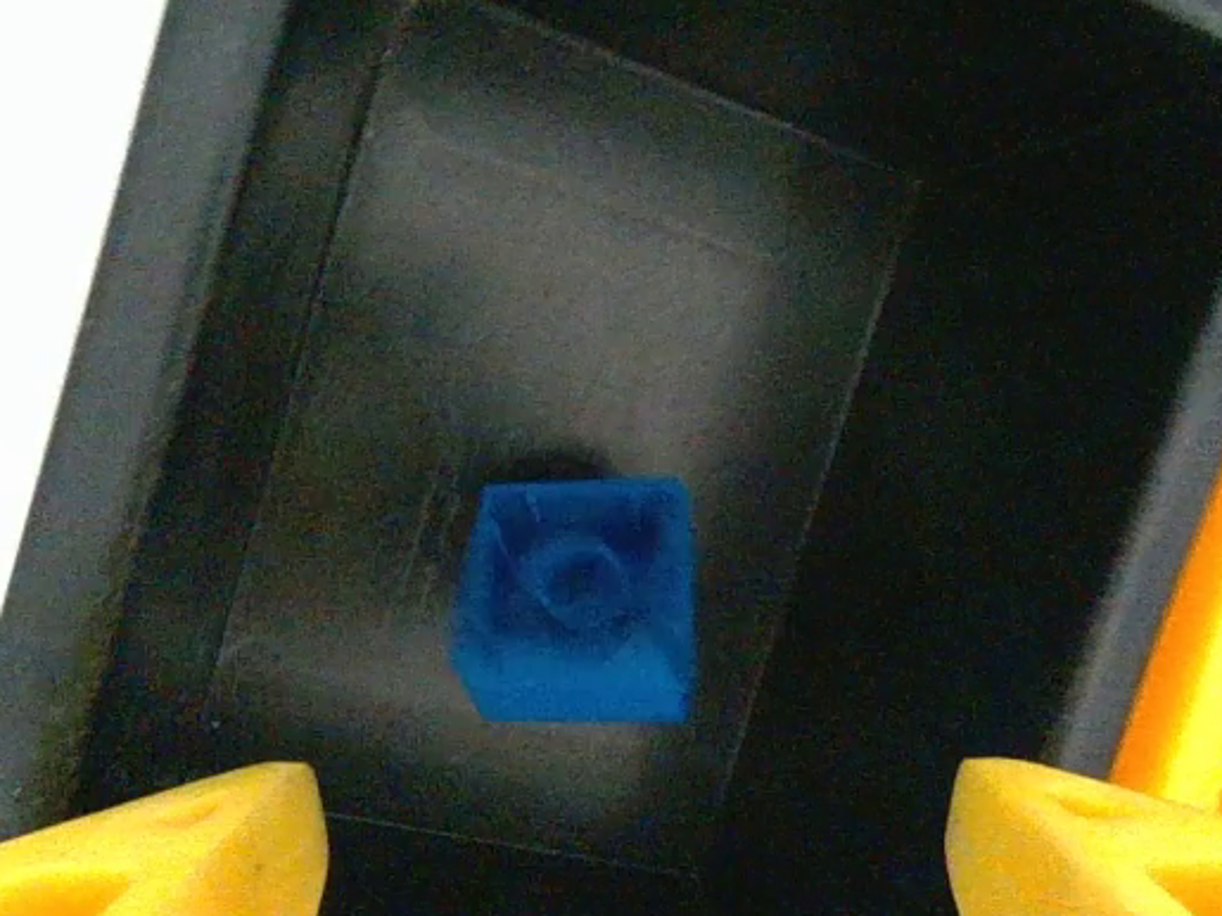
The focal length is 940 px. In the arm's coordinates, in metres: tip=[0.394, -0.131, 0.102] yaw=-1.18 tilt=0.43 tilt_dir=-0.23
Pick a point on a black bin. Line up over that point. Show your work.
Black bin: at (122, 361)
Where the gripper would land: (578, 714)
Error right in the picture ≈ -0.044 m
Error up in the picture ≈ 0.044 m
Picture right, in the arm's axes = (cos(yaw), sin(yaw)) = (cos(-1.18), sin(-1.18)) = (0.381, -0.925)
Picture up, in the arm's axes = (-sin(yaw), cos(yaw)) = (0.925, 0.381)
Move = error right · picture right + error up · picture up = -0.044 · (0.381, -0.925) + 0.044 · (0.925, 0.381) = (0.024, 0.057) m
Goal = tip + move = (0.394, -0.131) + (0.024, 0.057) = (0.418, -0.074) m
Length of the move = √(0.024² + 0.057²) = 0.062 m
Lined up before moving (within 0.02 m)? 0.062 ≥ 0.02, so no
